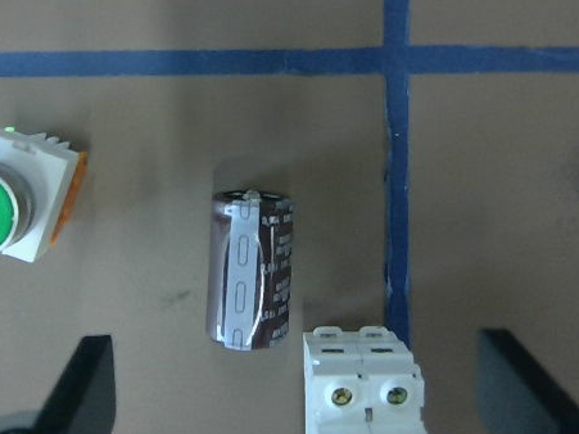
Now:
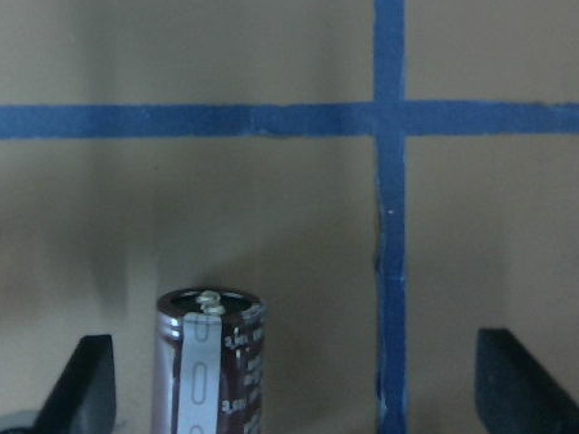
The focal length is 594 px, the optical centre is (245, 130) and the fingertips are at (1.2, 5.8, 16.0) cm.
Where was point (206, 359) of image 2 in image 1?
[247, 232]
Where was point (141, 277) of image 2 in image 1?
[201, 183]
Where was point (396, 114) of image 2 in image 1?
[401, 57]
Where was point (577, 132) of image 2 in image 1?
[555, 71]
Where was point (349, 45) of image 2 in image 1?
[364, 2]
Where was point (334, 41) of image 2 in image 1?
out of view
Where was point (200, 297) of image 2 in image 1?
[245, 194]
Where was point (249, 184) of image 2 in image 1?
[283, 111]
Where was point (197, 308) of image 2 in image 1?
[241, 198]
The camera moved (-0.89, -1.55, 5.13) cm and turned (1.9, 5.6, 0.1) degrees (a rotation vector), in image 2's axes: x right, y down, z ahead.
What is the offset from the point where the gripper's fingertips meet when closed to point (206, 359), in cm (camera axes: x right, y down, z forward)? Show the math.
In image 1: (247, 232)
Lens distortion: small
Corrected for the turn = (247, 232) rotated by (-1.9, -5.6, -0.1) degrees = (189, 253)
Shift in y = 253 - 359 = -106 px
Pixels from centre = 253 - 130 = 123 px
Depth = (focal length × move down - pixels from centre × move ahead) / shift = (594 × (-1.55) - 123 × 5.13) / (-106) = (-920.7 - 630.99) / (-106) = -1551.69 / (-106) = 14.6 cm
Right of the camera = (x - centre x) × depth / focal length = (206 - 245) × 14.6 / 594 = -1.0 cm
Down from the camera = (y - centre y) × depth / focal length = (359 - 130) × 14.6 / 594 = 5.6 cm
From the fingertips = (right, down, depth) - fingertips = (-1.0, 5.6, 14.6) - (1.2, 5.8, 16.0) = (-2.2, -0.2, -1.4) cm
Between the fingers? maybe
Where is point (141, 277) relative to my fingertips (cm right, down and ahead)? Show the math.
In image 1: (201, 183)
Lens distortion: small
Corrected for the turn = (201, 183) rotated by (-1.9, -5.6, -0.1) degrees = (142, 204)
Shift in y = 204 - 277 = -73 px
Pixels from centre = 204 - 130 = 74 px
Depth = (focal length × move down - pixels from centre × move ahead) / shift = (594 × (-1.55) - 74 × 5.13) / (-73) = (-920.7 - 379.62) / (-73) = -1300.32 / (-73) = 17.8 cm
Right of the camera = (x - centre x) × depth / focal length = (141 - 245) × 17.8 / 594 = -3.1 cm
Down from the camera = (y - centre y) × depth / focal length = (277 - 130) × 17.8 / 594 = 4.4 cm
From the fingertips = (right, down, depth) - fingertips = (-3.1, 4.4, 17.8) - (1.2, 5.8, 16.0) = (-4.3, -1.4, 1.8) cm
Between the fingers? no
